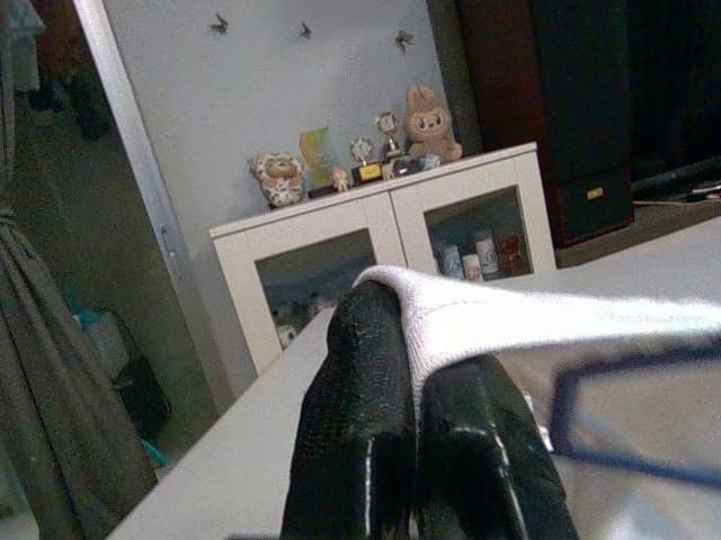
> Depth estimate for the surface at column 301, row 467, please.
6.0 centimeters
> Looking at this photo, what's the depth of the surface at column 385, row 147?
128.3 centimeters
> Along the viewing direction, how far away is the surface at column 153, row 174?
121.4 centimeters
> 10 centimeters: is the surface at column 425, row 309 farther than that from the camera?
nope
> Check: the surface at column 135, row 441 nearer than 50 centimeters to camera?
nope
